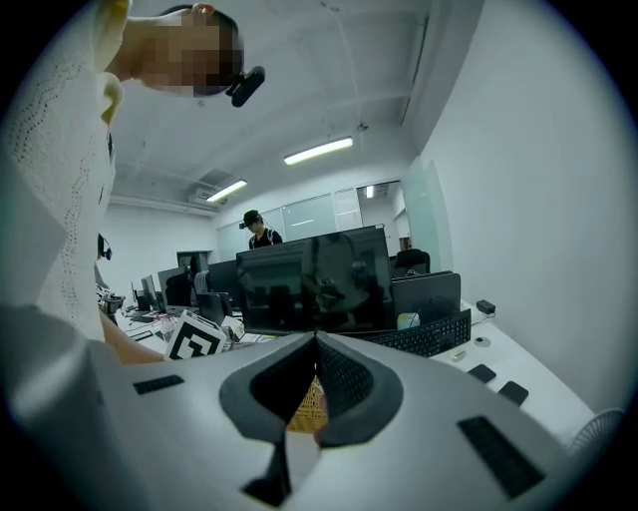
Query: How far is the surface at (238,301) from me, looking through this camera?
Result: 105.9 cm
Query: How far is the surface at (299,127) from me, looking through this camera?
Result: 222.2 cm
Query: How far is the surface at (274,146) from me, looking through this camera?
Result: 258.0 cm
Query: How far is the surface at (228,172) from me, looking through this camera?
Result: 296.7 cm
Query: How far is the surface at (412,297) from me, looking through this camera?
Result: 48.9 cm
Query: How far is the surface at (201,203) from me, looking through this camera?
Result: 320.6 cm
